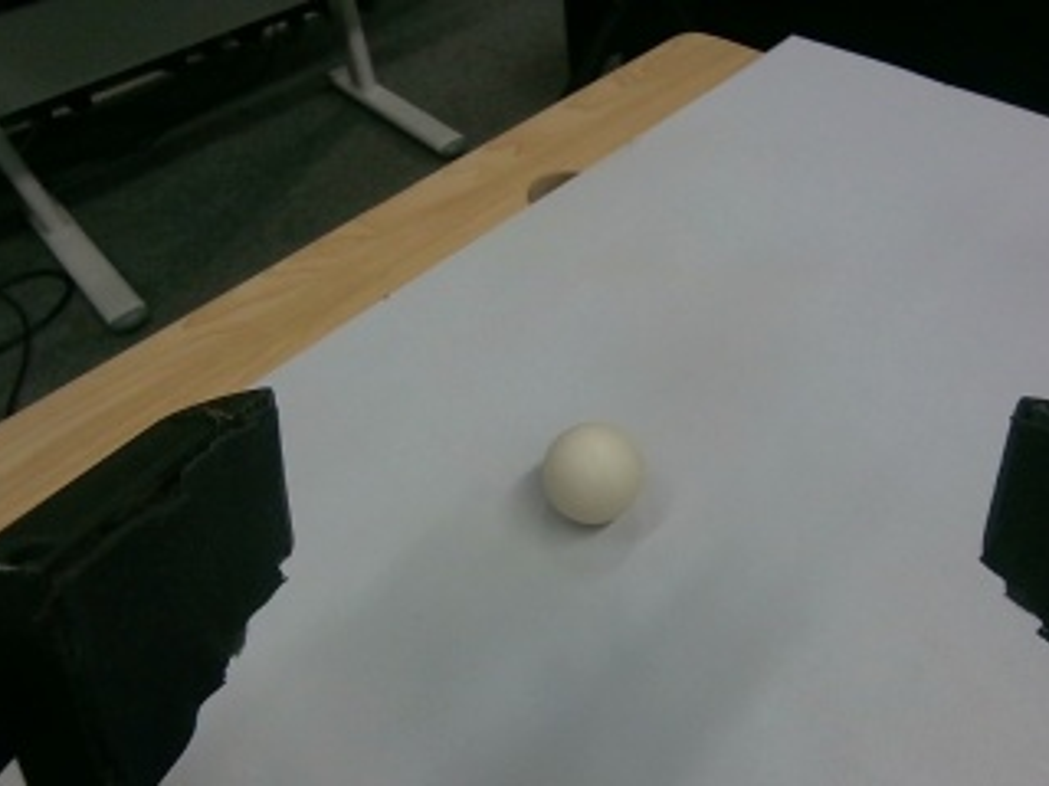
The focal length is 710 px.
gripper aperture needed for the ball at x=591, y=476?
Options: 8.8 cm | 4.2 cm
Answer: 4.2 cm
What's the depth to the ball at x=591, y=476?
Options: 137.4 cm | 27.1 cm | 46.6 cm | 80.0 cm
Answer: 27.1 cm
